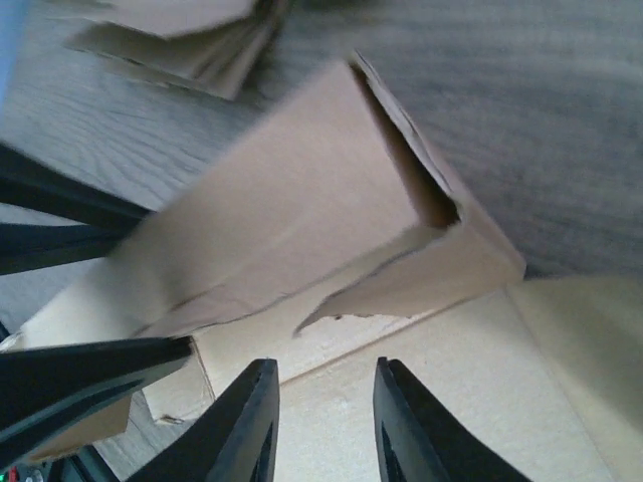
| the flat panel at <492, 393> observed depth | 6.1 inches |
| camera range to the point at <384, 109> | 3.7 inches |
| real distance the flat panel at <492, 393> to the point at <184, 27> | 9.3 inches |
